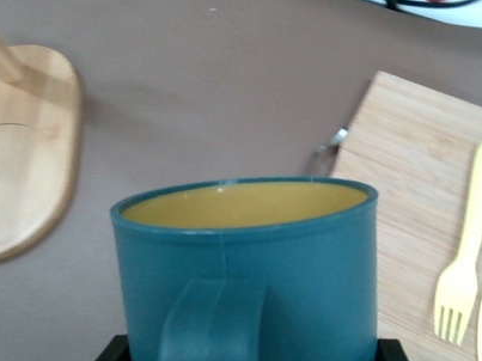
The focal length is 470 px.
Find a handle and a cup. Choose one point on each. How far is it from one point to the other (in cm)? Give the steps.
Handle: at (208, 346), depth ≈ 8.8 cm
Cup: at (249, 274), depth ≈ 9.9 cm
Gap across the image ≈ 1.4 cm
Depth gap = 9.9 - 8.8 = 1.1 cm
Total distance = √(gap across the image² + depth gap²) = √(1.4² + 1.1²) = 1.8 cm
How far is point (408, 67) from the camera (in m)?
0.42
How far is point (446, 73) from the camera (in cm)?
41.1
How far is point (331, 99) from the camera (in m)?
0.41
